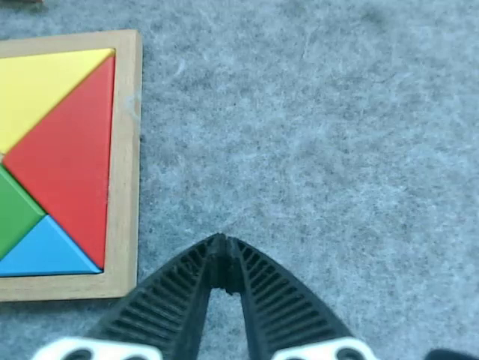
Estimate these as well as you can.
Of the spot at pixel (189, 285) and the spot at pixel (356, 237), the spot at pixel (356, 237) is lower.
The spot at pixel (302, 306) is 4.3 cm above the table.
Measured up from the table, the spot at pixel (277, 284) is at 3.6 cm.
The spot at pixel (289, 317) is 4.6 cm above the table.
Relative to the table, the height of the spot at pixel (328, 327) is 4.7 cm.
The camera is 13.9 cm above the table.
